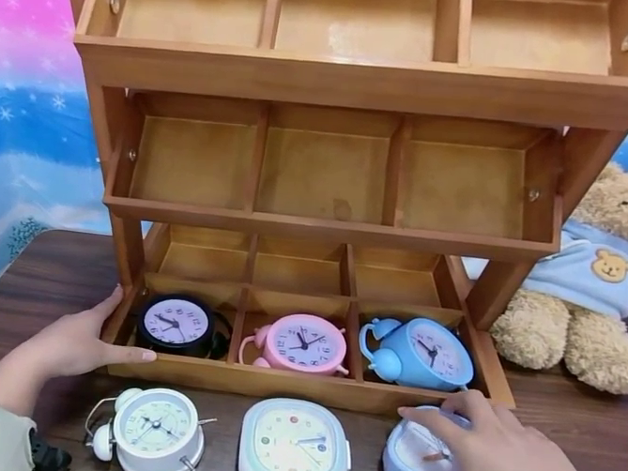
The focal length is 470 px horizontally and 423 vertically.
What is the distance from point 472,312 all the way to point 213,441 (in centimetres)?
33.8

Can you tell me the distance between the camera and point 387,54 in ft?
1.300

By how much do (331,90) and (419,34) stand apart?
10.7 centimetres

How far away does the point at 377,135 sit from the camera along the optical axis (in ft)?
1.637

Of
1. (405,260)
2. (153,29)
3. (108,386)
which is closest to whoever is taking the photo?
(153,29)

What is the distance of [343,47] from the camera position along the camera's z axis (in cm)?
39.2

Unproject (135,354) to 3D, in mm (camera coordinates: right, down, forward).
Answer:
(-172, 129, 428)

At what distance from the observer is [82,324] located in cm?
40.3

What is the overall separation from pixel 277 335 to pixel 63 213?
40.1 cm

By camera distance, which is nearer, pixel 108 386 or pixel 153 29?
pixel 153 29

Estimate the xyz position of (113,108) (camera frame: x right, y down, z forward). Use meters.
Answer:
(-0.173, -0.123, 0.393)

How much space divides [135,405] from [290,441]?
0.147 m

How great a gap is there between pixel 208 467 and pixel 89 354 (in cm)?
16.2

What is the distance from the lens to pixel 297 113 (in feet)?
1.588

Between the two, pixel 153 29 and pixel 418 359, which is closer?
pixel 153 29

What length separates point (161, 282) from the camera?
555 mm

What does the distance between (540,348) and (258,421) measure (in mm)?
335

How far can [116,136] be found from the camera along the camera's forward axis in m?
0.404

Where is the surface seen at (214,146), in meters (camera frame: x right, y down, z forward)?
(-0.100, -0.100, 0.476)

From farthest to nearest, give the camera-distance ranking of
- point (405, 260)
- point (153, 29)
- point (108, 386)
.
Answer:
point (405, 260) > point (108, 386) > point (153, 29)

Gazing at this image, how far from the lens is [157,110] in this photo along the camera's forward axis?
0.464 meters

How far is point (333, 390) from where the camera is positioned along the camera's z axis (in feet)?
1.563
